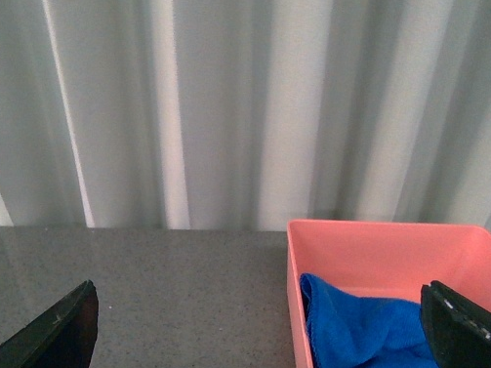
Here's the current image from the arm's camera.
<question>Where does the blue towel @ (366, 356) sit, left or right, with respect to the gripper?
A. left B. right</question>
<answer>B. right</answer>
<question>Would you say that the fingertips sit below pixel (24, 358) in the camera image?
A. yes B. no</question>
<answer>B. no</answer>
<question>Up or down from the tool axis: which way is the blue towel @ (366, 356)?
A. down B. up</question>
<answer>A. down</answer>
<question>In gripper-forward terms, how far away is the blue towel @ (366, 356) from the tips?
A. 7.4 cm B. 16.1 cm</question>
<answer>B. 16.1 cm</answer>
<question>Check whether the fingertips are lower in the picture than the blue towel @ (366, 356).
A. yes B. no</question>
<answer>B. no</answer>
